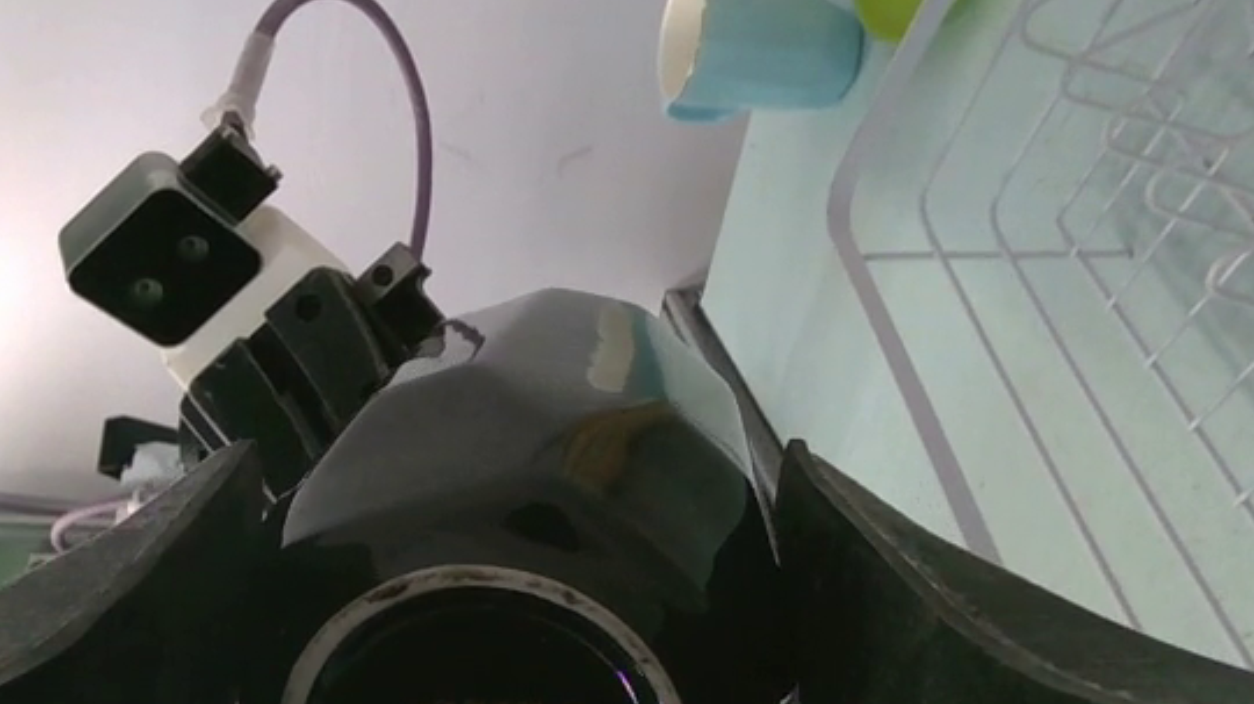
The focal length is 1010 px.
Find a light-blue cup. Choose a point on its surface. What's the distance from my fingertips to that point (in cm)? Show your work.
Where the fingertips would meet: at (527, 463), depth ≈ 14.9 cm
Light-blue cup: at (758, 40), depth ≈ 60.0 cm
Forward = object depth - fingertip depth = 60.0 - 14.9 = 45.1 cm
Right of the fingertips ≈ 13.4 cm
Down from the fingertips ≈ -20.2 cm
Distance = √(forward² + right² + down²) = √(45.1² + 13.4² + (-20.2)²) = 51.2 cm
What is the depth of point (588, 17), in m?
0.813
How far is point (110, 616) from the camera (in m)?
0.085
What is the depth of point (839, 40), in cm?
61.7
